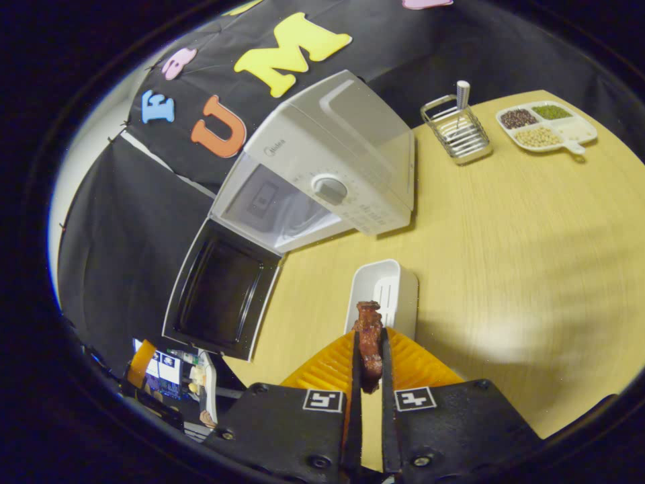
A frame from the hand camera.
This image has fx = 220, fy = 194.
**Question:** Work out how far the spot at pixel (287,93) is from the spot at pixel (191,181). Measure in cm. Use a full sentence.
**Answer:** The spot at pixel (287,93) and the spot at pixel (191,181) are 82.7 centimetres apart.

**Question:** I want the one farther from the camera, the spot at pixel (287,93) or the spot at pixel (429,240). Use a full sentence.
**Answer:** Measured from the camera, the farther of the spot at pixel (287,93) and the spot at pixel (429,240) is the spot at pixel (287,93).

**Question:** Am I right that the spot at pixel (280,150) is closer to the camera than the spot at pixel (191,181), or not?
**Answer:** Yes

**Question:** Could you estimate how far the spot at pixel (404,336) is from the camera? Measure in cm. Use a full sentence.
**Answer:** The spot at pixel (404,336) has a depth from the camera of 12.3 centimetres.

